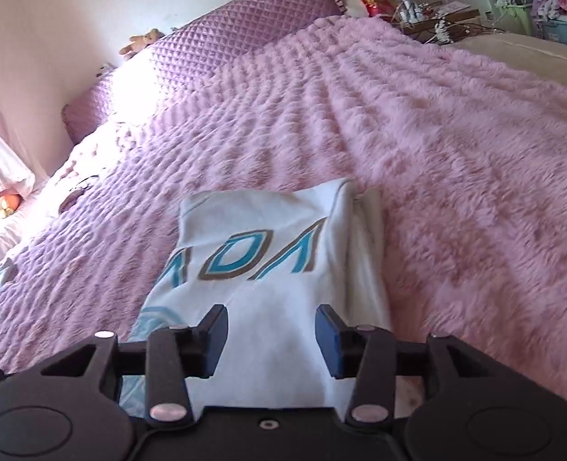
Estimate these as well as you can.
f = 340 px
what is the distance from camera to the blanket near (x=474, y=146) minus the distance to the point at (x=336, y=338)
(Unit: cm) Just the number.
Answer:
18.1
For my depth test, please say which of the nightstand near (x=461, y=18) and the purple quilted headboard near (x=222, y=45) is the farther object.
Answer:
purple quilted headboard
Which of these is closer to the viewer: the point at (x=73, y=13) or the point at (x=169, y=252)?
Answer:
point at (x=169, y=252)
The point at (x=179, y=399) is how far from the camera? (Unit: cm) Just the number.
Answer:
5.9
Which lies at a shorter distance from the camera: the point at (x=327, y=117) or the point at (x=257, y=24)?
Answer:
point at (x=327, y=117)
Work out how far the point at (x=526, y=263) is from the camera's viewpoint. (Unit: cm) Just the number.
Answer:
16.6
